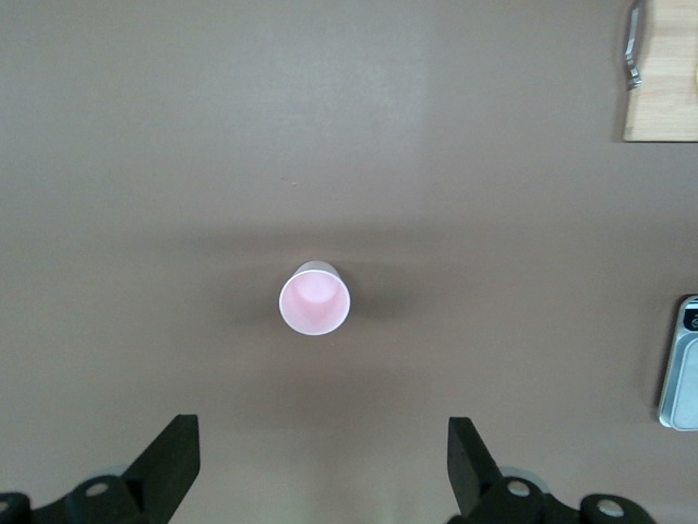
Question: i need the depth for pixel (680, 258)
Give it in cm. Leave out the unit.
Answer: 56.3

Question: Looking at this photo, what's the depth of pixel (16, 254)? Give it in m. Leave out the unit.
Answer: 0.510

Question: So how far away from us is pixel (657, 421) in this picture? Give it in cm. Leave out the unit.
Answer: 62.9

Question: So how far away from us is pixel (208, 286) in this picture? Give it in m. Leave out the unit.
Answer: 0.535

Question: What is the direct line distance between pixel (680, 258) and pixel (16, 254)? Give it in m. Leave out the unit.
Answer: 0.851

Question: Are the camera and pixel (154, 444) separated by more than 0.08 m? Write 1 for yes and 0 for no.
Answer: 1

